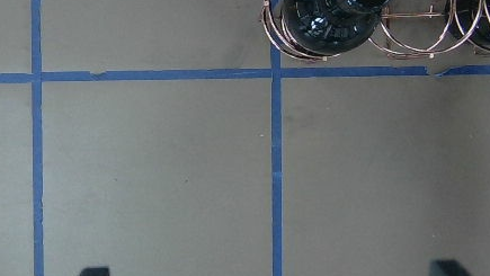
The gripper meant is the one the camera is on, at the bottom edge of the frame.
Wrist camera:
The displacement from the fingertips to the glossy black wine bottle at (341, 25) in the end-effector frame is 6.4 centimetres right, 7.9 centimetres up and 19.9 centimetres forward.
